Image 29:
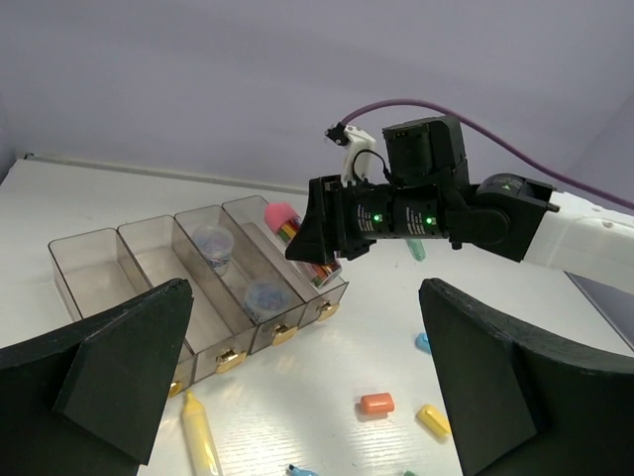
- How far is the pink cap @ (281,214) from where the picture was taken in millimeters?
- Estimated at 510 mm.
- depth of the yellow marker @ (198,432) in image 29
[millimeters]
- It's about 400 mm away.
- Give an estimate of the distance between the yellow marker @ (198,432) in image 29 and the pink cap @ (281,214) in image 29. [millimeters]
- Estimated: 270 mm.
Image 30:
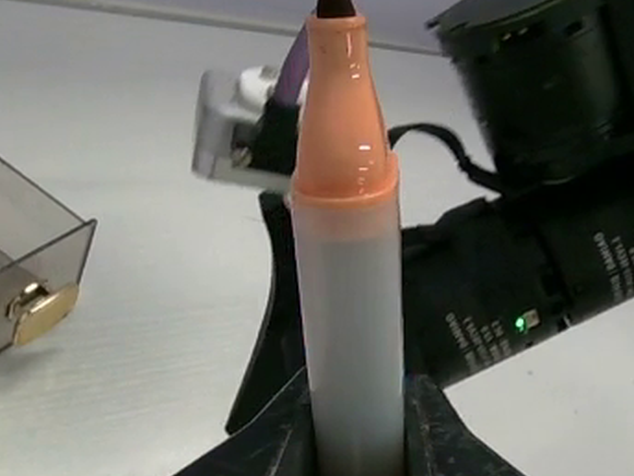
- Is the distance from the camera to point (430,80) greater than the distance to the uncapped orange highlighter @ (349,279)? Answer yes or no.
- yes
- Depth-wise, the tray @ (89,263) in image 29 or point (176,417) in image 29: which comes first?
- Point (176,417) in image 29 is the nearer one.
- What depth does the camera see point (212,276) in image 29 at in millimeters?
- Maybe 510 mm.
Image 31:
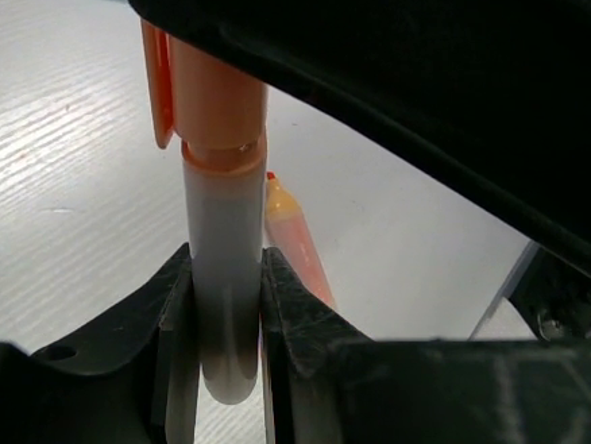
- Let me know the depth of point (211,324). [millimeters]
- The camera is 110 mm from point (211,324).
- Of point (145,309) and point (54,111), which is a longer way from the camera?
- Point (54,111) is deeper.
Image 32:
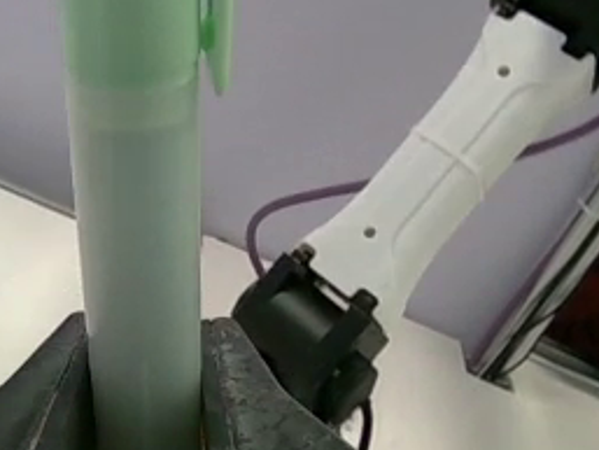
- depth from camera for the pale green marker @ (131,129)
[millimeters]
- Close to 93 mm.
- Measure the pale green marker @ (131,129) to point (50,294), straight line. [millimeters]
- ~591 mm
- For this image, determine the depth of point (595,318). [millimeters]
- About 1013 mm.
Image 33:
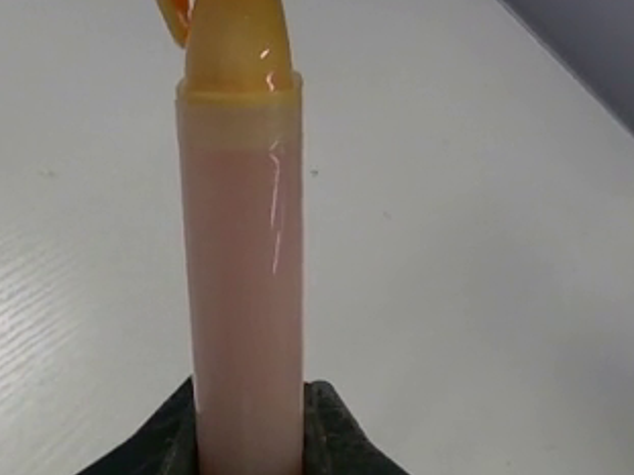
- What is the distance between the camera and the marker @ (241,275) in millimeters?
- Somewhere near 91 mm.
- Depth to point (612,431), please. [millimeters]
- Roughly 427 mm.
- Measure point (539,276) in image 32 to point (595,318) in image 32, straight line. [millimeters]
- My estimate is 193 mm.
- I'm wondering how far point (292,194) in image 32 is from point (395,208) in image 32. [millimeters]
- About 305 mm, straight-line.
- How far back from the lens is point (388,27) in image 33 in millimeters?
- That's 536 mm.
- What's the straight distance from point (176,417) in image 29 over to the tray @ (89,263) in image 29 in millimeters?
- About 244 mm, straight-line.
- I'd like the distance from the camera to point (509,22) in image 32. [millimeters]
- It's 537 mm away.
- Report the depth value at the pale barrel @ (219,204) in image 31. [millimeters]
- About 91 mm.
